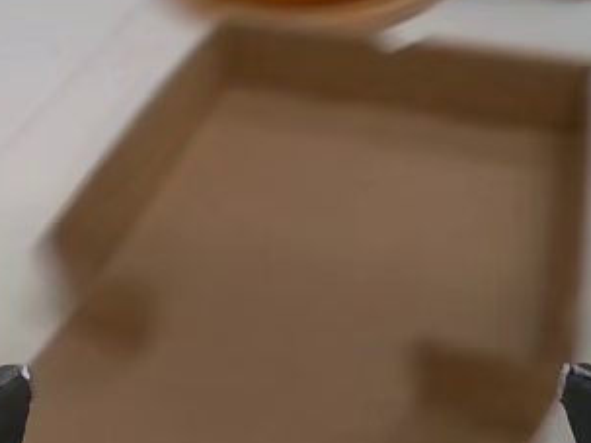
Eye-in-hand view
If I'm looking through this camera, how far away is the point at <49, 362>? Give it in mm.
286

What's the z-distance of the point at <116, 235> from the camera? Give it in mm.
334

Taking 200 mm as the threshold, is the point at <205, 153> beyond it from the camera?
Yep.

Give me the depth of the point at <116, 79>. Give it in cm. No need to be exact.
45

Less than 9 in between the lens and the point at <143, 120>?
Nope.

